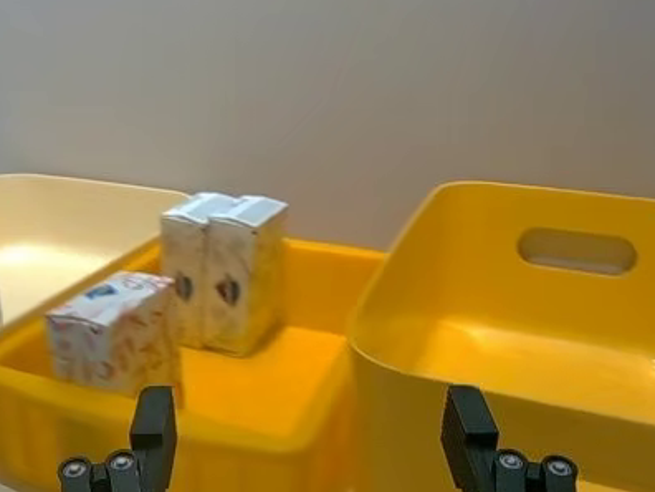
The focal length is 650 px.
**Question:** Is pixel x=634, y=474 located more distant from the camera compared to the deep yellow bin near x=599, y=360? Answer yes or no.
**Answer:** no

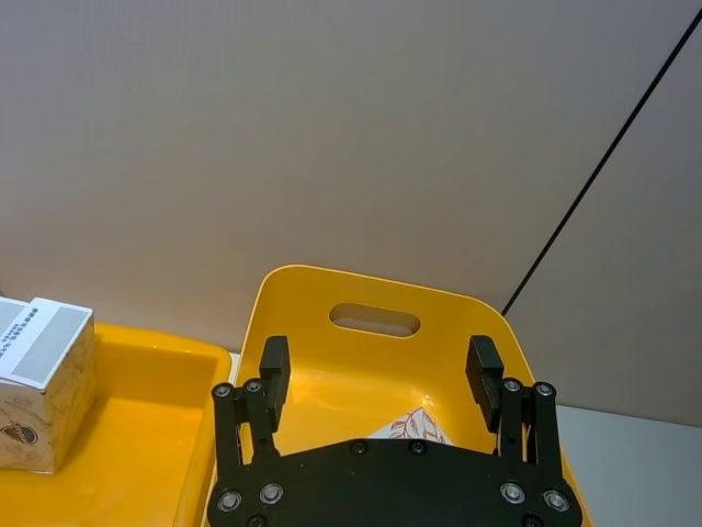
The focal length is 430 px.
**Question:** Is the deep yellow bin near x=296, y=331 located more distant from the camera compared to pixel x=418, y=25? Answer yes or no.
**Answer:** yes

